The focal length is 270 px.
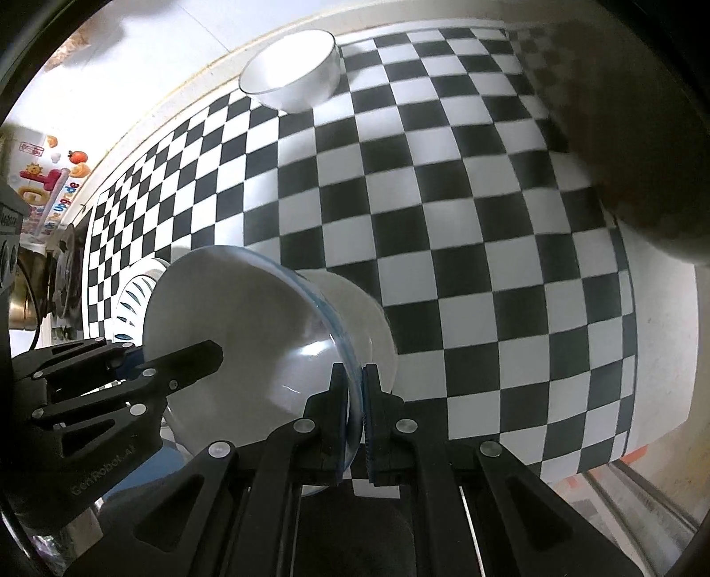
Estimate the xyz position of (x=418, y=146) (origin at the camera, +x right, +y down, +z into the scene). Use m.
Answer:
(0.058, -0.142, 0.217)

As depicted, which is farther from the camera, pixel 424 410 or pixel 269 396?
pixel 424 410

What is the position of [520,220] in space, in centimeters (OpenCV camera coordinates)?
(13.8, -6.8, 19.3)

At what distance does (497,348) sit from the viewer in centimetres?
19.8

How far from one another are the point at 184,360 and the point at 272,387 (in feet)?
0.20

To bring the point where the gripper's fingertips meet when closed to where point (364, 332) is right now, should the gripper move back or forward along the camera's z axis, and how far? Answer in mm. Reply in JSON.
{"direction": "forward", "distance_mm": 95}

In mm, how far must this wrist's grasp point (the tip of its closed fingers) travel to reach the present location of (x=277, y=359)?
69

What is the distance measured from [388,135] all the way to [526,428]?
0.29 metres

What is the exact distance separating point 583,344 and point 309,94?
348mm

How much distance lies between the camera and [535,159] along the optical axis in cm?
18.6

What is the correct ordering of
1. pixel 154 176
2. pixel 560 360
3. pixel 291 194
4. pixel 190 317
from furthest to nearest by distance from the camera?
pixel 154 176 → pixel 291 194 → pixel 560 360 → pixel 190 317

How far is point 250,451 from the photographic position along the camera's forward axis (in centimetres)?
7.1

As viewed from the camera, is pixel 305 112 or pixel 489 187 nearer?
pixel 489 187

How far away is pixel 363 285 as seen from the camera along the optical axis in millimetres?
229

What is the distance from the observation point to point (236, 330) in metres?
0.17

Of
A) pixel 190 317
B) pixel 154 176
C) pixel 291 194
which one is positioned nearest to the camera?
pixel 190 317

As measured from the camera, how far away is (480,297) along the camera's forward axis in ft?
0.67

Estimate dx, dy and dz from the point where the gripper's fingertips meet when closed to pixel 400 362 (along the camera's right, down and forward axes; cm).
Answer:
(3.6, 1.3, 9.0)

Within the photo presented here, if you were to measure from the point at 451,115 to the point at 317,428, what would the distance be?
274mm

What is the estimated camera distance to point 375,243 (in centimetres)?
22.7

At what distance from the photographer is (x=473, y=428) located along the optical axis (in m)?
0.20

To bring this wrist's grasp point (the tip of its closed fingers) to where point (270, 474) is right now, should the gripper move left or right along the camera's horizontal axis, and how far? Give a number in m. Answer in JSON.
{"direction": "left", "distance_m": 0.022}

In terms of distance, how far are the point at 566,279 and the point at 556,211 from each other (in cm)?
6.0

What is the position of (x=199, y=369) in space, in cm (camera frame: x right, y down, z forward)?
(-9.6, 4.2, 14.8)

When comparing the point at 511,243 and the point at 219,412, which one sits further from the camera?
the point at 511,243

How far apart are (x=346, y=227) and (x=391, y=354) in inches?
4.51

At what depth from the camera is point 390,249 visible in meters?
0.22
